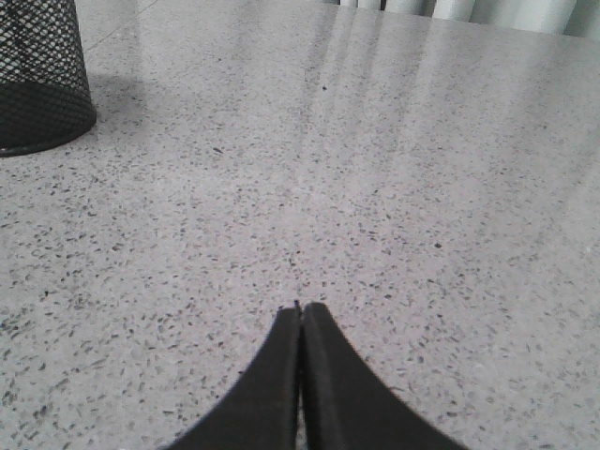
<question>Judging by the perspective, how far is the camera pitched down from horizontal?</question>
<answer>approximately 39°</answer>
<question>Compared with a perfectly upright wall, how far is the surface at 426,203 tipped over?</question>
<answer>approximately 90°</answer>
